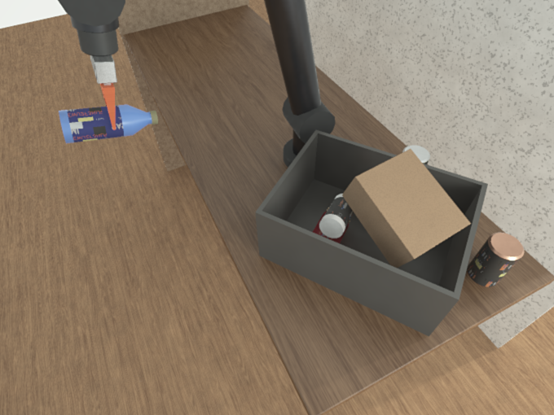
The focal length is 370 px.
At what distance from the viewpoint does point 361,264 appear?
0.705m

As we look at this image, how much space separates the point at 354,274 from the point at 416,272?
0.202 m

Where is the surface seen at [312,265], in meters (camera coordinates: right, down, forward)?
(0.076, 0.125, 0.801)

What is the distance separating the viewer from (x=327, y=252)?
0.735 meters

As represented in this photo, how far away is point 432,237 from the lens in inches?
27.17

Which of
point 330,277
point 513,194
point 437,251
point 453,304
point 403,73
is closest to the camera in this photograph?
point 453,304

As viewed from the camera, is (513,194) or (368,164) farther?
(513,194)

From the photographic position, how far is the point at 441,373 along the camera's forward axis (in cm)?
157.1

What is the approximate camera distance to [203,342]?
5.430 ft

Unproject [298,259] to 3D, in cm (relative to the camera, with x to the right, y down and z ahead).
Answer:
(4.6, 11.3, 81.0)

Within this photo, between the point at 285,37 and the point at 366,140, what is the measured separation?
49.4 centimetres

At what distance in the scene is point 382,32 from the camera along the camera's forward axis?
152.9cm

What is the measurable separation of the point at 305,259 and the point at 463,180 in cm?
38.4

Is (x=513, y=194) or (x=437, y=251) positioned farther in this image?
(x=513, y=194)

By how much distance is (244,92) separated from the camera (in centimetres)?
133.2

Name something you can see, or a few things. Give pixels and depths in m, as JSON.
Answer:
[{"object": "can", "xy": [494, 259], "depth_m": 0.762}, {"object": "box", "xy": [403, 208], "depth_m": 0.705}, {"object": "bottle", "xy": [336, 218], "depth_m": 0.786}]

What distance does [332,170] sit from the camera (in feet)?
3.233

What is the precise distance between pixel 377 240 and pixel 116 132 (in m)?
0.586
